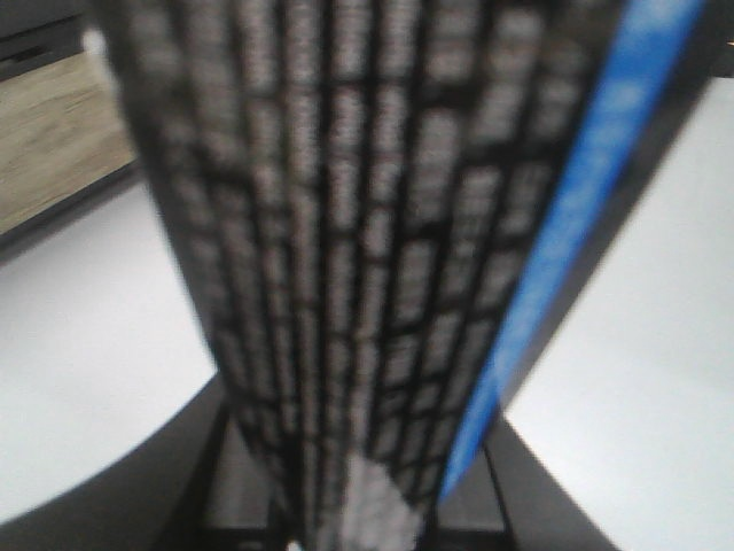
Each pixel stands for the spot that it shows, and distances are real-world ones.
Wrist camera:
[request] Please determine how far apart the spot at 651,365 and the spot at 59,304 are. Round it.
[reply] approximately 1.5m
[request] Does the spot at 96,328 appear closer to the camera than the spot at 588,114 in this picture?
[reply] no
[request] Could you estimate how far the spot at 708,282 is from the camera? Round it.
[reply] approximately 1.6m
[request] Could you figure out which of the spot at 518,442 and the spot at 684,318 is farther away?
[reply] the spot at 684,318
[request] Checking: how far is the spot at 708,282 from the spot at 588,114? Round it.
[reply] approximately 1.8m
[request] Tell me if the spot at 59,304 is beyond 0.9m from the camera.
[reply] yes
